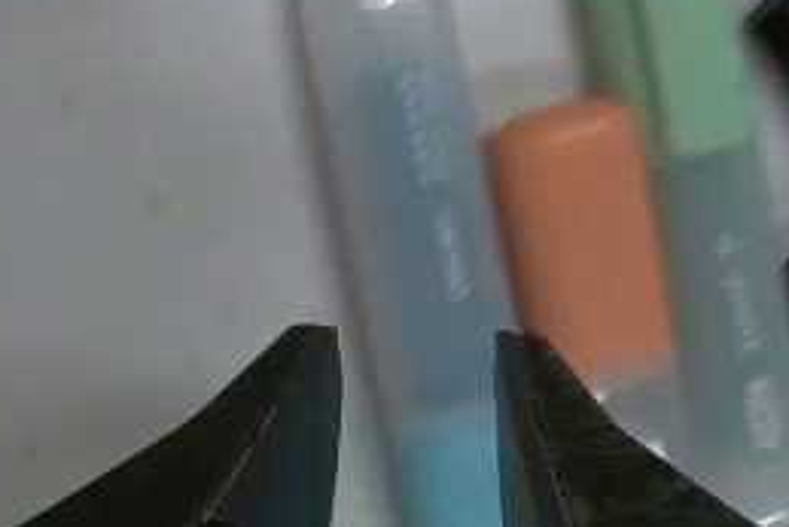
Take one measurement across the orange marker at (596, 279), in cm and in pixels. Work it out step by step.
Actual size ≈ 2.4 cm
Edge pixels: (516, 293), (661, 269)
Size in the image = √((661 − 516)² + (293 − 269)²) = 147 px
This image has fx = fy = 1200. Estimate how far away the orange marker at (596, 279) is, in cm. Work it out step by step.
Distance = focal length × actual size / size in the image = 1200 × 2.4 / 147 = 19.6 cm
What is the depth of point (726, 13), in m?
0.20
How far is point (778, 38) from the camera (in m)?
0.20
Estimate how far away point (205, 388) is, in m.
0.19
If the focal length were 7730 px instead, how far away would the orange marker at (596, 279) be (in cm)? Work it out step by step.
Distance = focal length × actual size / size in the image = 7730 × 2.4 / 147 = 126.2 cm
